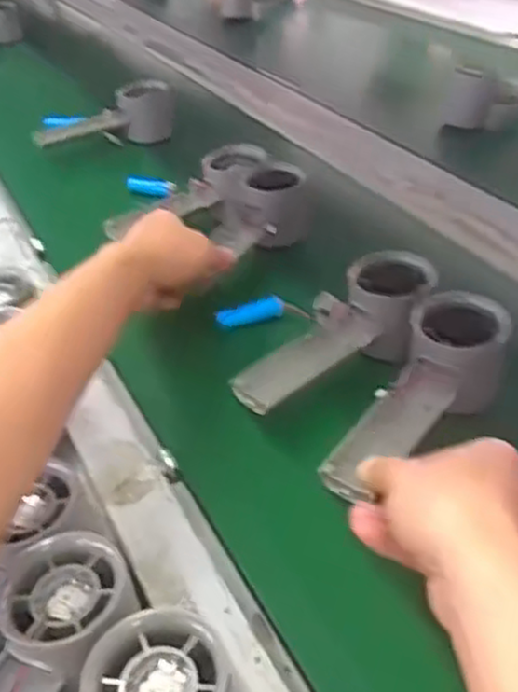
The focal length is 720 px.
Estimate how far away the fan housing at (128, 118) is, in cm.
84.6
